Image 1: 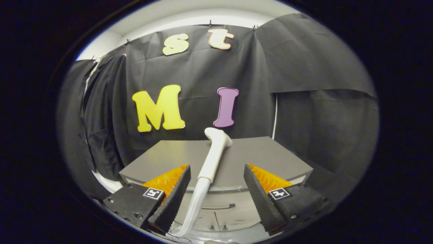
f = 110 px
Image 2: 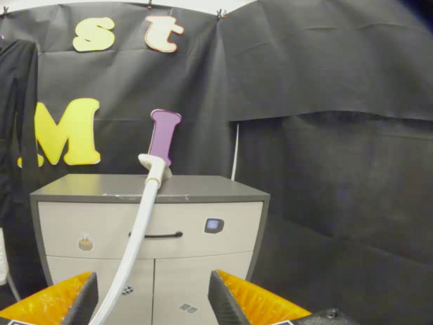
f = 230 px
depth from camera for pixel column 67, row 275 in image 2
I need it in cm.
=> Somewhere near 36.5cm.
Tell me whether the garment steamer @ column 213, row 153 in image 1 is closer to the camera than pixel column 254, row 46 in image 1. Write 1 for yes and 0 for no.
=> 1
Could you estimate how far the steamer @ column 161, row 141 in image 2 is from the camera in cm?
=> Roughly 95.2cm from the viewpoint.
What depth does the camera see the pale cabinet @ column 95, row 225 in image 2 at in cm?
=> Roughly 39.0cm.
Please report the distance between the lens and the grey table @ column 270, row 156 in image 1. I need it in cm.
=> 27.1cm.
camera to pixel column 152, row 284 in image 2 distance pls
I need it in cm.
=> It's 43.2cm away.
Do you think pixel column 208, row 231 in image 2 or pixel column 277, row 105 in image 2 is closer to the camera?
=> Should be pixel column 208, row 231 in image 2.
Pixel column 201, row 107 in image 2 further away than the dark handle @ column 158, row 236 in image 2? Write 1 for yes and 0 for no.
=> 1
